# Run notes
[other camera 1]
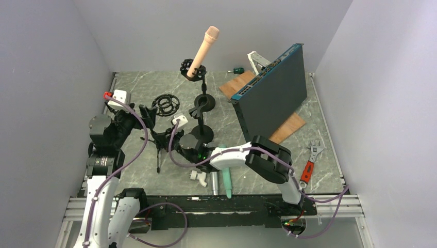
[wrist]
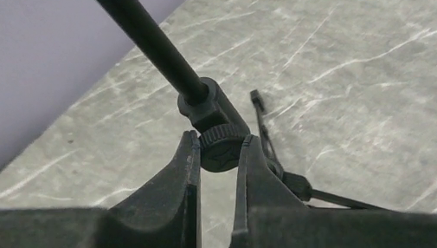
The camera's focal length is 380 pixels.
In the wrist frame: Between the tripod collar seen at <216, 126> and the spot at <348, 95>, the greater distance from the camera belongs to the spot at <348, 95>.
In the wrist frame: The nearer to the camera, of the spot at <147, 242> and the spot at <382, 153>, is the spot at <147, 242>.
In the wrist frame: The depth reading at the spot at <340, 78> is 0.318 m.
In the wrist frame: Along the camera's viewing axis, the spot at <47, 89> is 0.482 m out.
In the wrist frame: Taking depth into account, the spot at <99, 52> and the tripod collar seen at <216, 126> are 0.391 m apart.
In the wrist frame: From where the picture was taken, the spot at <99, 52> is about 0.493 m away.
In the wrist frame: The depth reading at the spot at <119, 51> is 0.508 m.
